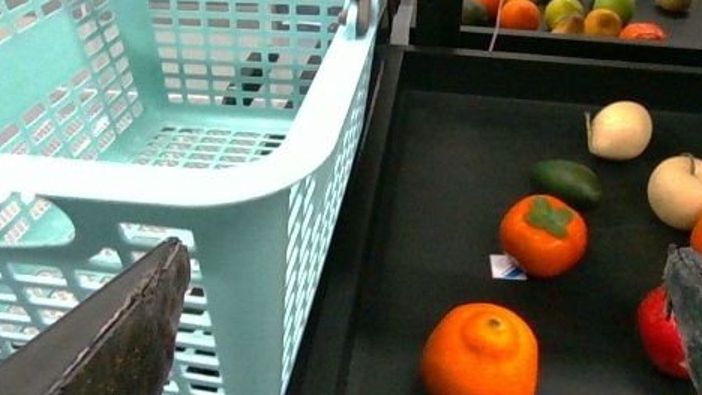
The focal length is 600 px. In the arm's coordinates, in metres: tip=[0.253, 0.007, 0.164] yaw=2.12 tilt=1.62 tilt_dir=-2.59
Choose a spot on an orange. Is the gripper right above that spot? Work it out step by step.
Orange: at (479, 367)
Spot straight below the gripper: below the picture
Offset right in the picture ≈ 0.079 m
Offset up in the picture ≈ 0.236 m
Picture right, in the arm's axes = (cos(yaw), sin(yaw)) = (cos(2.12), sin(2.12)) = (-0.522, 0.853)
Picture up, in the arm's axes = (-sin(yaw), cos(yaw)) = (-0.853, -0.522)
Move = offset right * picture right + offset up * picture up = 0.079 * (-0.522, 0.853) + 0.236 * (-0.853, -0.522) = (-0.243, -0.056) m
New position = tip + move = (0.253, 0.007) + (-0.243, -0.056) = (0.010, -0.049) m
Distance to move = sqrt((-0.243)^2 + (-0.056)^2) = 0.249 m
Lined up (within 0.02 m)? 0.249 >= 0.02, so no
